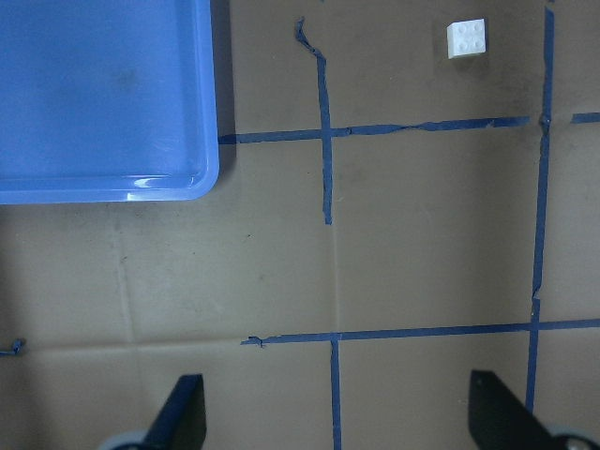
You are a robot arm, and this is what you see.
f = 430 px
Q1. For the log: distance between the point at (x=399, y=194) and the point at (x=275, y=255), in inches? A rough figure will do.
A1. ~6 in

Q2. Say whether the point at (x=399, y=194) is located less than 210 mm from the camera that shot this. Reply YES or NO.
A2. NO

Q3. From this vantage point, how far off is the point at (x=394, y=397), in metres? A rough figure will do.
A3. ~0.54 m

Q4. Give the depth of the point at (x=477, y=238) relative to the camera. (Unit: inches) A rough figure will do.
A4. ~20 in

